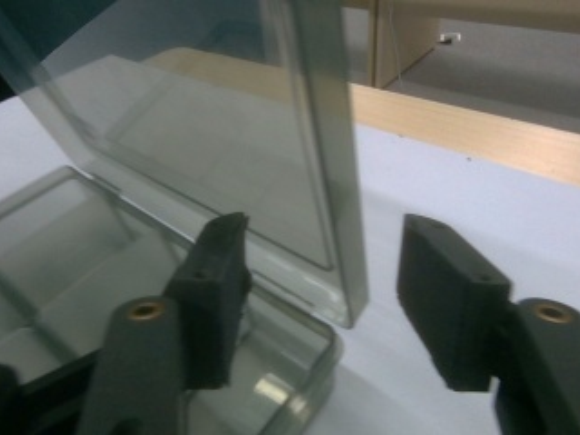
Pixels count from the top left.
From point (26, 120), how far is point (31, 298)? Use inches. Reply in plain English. It comes to 10.1 inches.
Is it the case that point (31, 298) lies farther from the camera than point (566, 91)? Nope
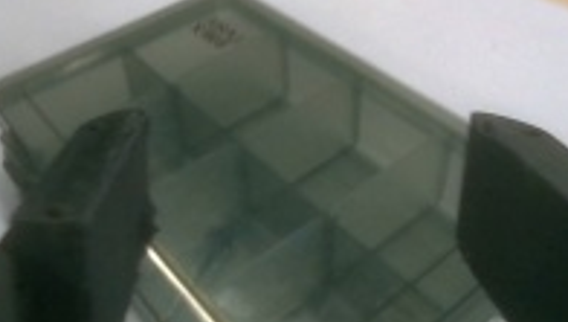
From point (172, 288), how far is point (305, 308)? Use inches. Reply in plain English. It comes to 1.6 inches.
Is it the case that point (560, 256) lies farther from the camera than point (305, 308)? Nope
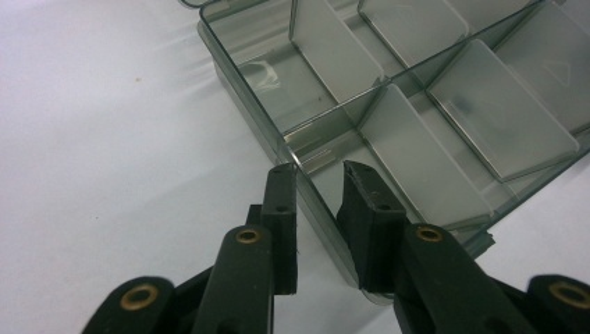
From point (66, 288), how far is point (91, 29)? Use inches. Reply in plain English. It comes to 5.1 inches.
